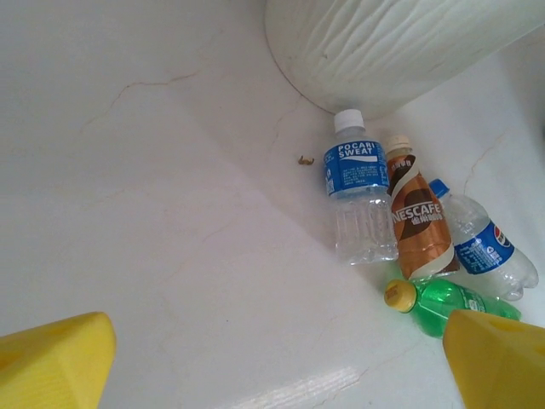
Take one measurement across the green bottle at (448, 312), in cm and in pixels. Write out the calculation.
Real size ≈ 5.6 cm
Opposite edges: (439, 337), (459, 285)
Size in the image = √((459 − 439)² + (337 − 285)²) = 56 px
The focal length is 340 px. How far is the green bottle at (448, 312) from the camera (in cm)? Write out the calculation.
Distance from the camera = focal length × real size / size in the image = 340 × 5.6 / 56 = 34.0 cm
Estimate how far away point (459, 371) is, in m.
0.087
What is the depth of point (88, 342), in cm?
8.3
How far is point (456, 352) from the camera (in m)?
0.089
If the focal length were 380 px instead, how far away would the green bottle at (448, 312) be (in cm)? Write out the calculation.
Distance from the camera = focal length × real size / size in the image = 380 × 5.6 / 56 = 38.0 cm
